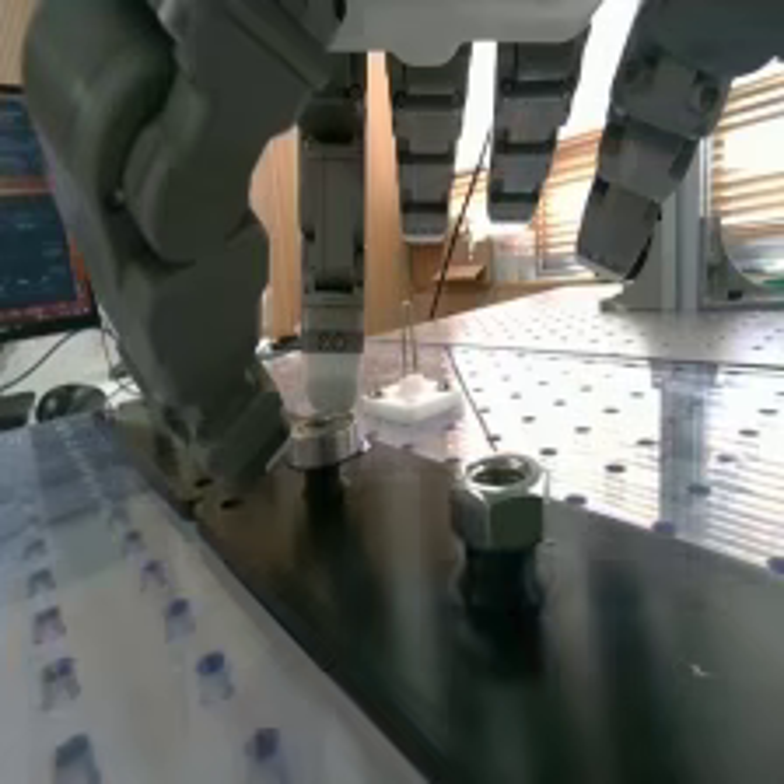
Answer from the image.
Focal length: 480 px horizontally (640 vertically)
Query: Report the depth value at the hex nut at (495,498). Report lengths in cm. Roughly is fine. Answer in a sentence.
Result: The distance between the lens and the hex nut at (495,498) is 9 cm.
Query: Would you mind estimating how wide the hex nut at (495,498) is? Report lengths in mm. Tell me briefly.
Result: The hex nut at (495,498) measures 16 mm across.
